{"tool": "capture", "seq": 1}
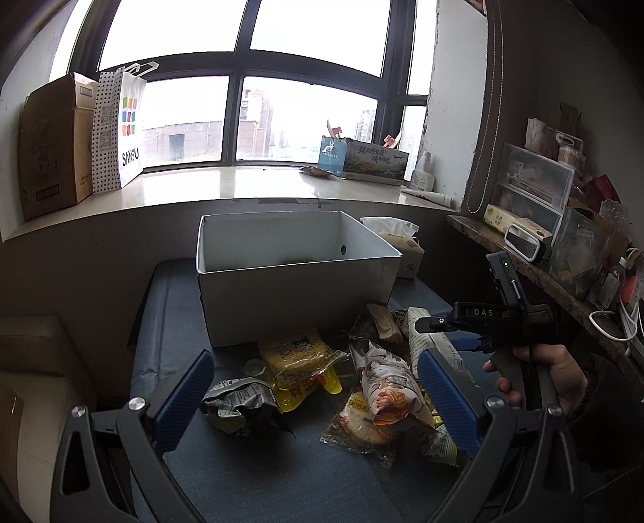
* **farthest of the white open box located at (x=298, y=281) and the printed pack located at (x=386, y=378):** the white open box
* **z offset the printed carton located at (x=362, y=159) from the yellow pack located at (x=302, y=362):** 0.589 m
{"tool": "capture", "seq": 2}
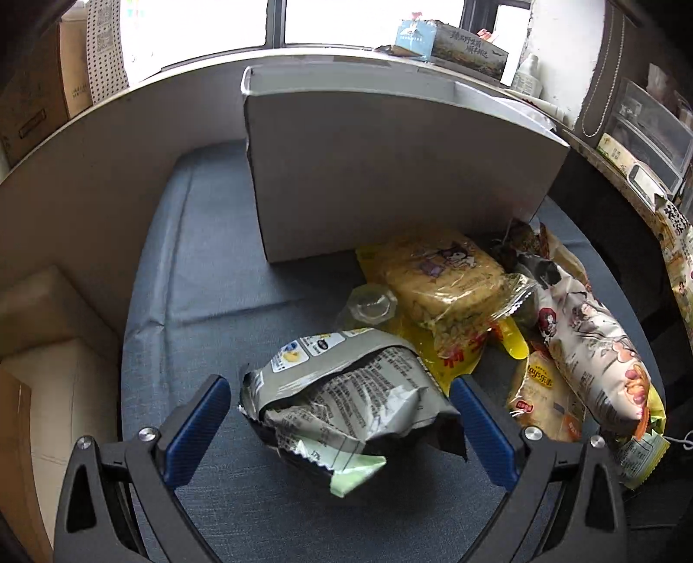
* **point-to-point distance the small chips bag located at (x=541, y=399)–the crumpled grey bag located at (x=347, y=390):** 0.130 m
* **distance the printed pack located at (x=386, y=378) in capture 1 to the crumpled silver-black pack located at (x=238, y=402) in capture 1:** 0.138 m
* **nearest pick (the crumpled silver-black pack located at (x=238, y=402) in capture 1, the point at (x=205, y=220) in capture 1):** the crumpled silver-black pack located at (x=238, y=402) in capture 1
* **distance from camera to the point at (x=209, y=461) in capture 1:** 0.181 m
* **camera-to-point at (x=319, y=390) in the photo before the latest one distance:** 0.284 m
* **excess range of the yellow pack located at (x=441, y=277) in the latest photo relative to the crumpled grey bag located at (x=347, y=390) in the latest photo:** 0.048 m
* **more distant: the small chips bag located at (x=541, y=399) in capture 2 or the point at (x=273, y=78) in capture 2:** the point at (x=273, y=78) in capture 2
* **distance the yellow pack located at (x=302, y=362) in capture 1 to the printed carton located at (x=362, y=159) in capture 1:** 0.823 m
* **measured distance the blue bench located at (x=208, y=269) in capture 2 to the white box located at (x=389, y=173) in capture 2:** 0.144 m
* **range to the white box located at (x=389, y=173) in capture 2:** 0.153 m
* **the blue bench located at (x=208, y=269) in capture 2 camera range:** 0.181 m
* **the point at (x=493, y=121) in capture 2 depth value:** 0.129 m
